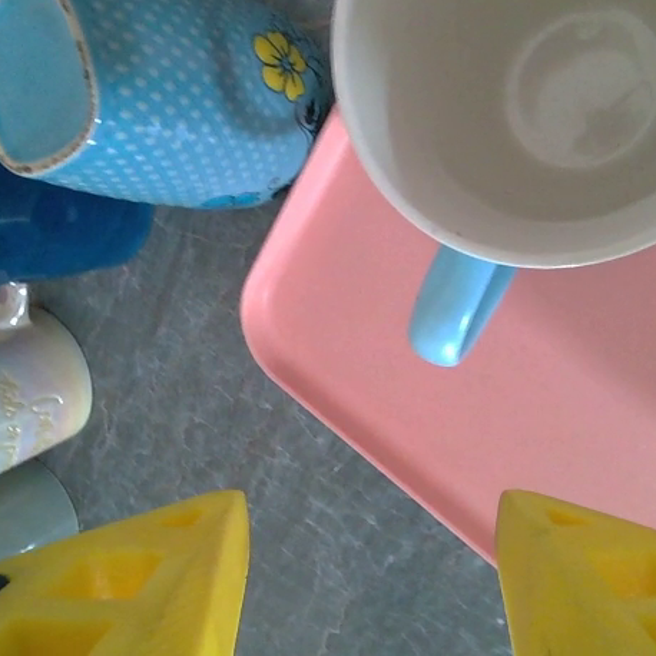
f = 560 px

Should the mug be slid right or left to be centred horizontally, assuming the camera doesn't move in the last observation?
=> left
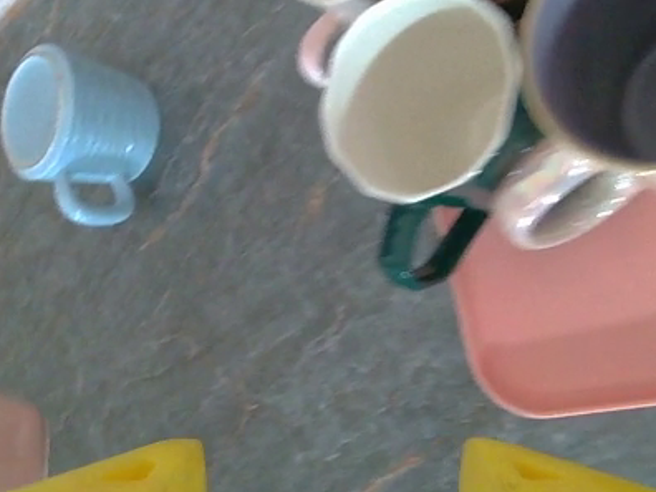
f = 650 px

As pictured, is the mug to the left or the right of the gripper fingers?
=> left
